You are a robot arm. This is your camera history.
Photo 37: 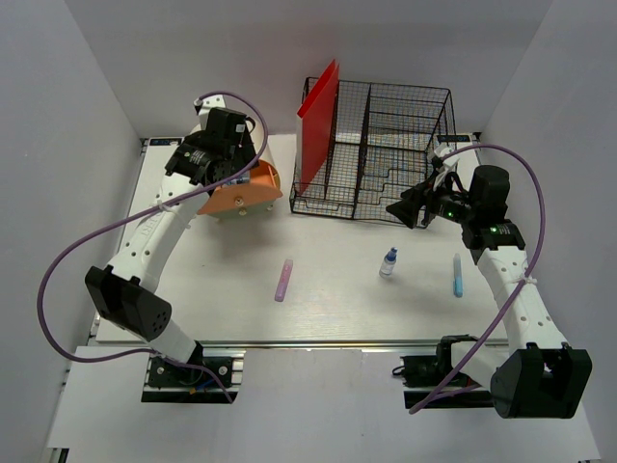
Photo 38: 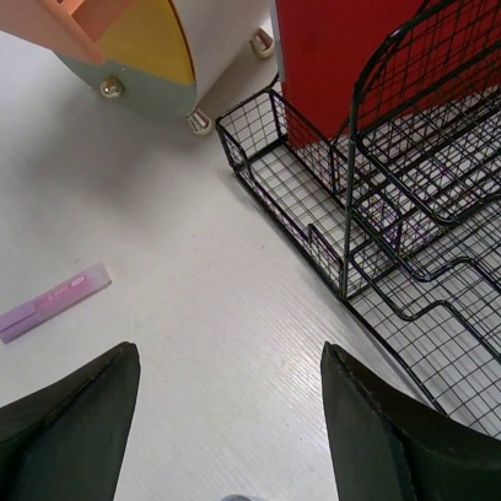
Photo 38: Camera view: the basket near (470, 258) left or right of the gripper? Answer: right
